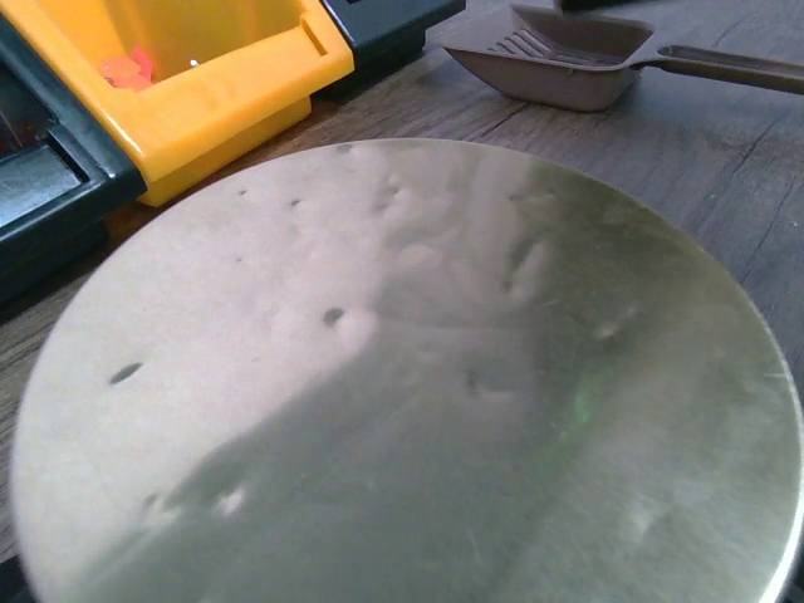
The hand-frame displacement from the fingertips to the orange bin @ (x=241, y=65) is 67 millimetres left, 76 millimetres up and 145 millimetres forward.
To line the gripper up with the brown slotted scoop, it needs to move 105 millimetres right.
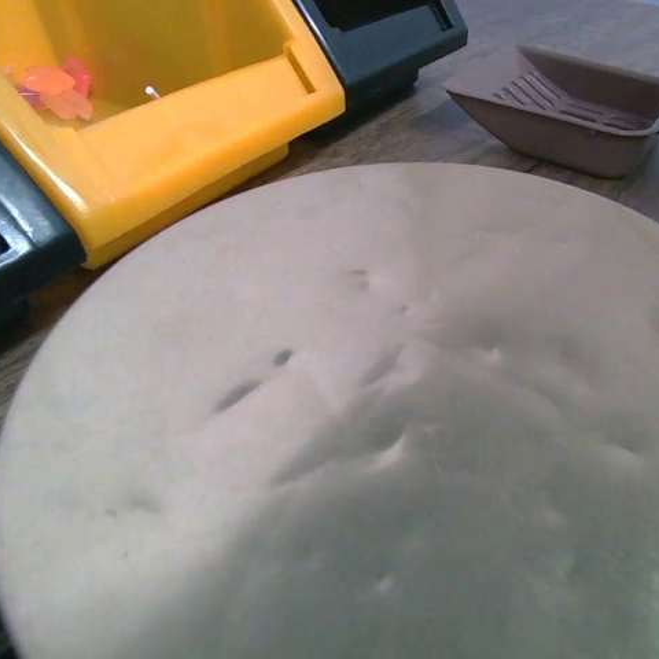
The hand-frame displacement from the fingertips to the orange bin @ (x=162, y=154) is 72 millimetres left, 54 millimetres up and 91 millimetres forward.
